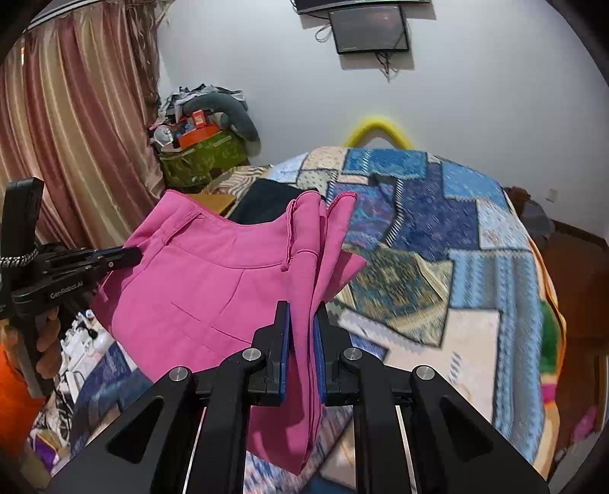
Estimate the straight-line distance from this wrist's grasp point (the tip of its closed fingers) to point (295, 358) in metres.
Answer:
0.029

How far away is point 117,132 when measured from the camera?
46.42 inches

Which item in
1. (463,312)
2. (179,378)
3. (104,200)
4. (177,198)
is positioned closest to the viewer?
(179,378)

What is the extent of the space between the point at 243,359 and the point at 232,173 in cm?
113.3

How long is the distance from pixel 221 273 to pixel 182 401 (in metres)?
0.124

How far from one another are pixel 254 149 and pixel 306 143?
0.457 metres

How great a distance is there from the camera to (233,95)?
53.02 inches

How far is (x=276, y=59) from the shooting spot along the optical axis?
111.4cm

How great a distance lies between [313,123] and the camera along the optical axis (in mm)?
1359

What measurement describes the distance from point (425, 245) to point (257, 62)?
153.7cm

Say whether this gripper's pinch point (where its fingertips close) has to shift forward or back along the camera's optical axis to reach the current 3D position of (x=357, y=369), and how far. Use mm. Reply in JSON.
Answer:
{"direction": "back", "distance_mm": 60}

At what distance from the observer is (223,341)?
135 millimetres

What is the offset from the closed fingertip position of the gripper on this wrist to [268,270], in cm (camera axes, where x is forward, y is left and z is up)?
(3.0, 2.1, 2.4)

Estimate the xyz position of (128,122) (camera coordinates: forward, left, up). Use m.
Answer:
(1.253, 1.312, 1.003)

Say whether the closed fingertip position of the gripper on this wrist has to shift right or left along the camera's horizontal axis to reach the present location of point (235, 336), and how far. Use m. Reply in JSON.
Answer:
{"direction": "left", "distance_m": 0.040}

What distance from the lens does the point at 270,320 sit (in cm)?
13.6

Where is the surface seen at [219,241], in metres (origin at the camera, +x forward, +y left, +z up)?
(0.199, 0.069, 0.009)

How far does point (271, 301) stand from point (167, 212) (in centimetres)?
17.2

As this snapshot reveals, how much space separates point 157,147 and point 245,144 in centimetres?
72.8

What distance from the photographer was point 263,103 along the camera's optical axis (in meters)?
1.389

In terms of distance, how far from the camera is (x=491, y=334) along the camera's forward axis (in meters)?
0.242

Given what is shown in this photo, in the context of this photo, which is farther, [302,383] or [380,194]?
[380,194]

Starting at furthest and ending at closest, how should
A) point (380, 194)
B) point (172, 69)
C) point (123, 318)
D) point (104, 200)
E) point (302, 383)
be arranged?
point (172, 69)
point (104, 200)
point (380, 194)
point (123, 318)
point (302, 383)

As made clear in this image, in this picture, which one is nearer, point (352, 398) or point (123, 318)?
point (352, 398)

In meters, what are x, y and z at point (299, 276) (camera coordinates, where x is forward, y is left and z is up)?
(0.128, -0.001, -0.013)

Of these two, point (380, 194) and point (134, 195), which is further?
point (134, 195)

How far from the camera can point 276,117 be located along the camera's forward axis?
4.717ft
